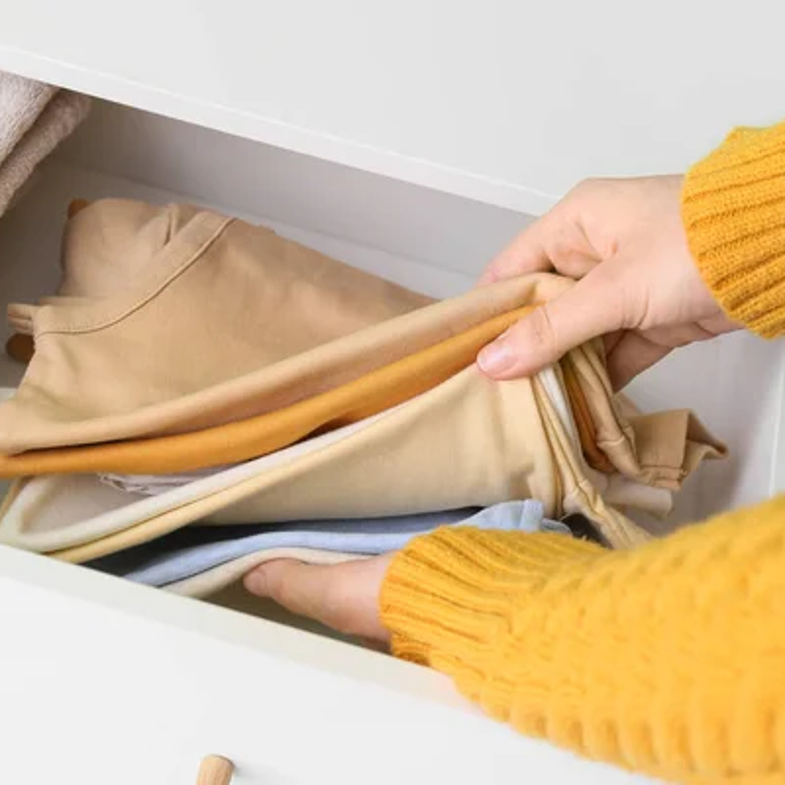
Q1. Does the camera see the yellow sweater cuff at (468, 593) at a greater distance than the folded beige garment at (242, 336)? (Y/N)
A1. N

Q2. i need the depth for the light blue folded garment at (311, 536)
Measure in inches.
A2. 39.4 inches

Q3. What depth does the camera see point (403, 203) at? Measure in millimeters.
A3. 1250 millimeters

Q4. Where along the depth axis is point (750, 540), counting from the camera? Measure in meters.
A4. 0.713 meters

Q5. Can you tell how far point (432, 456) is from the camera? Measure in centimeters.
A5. 98.4 centimeters

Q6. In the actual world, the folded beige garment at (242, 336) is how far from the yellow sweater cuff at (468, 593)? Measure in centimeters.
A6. 28.0 centimeters

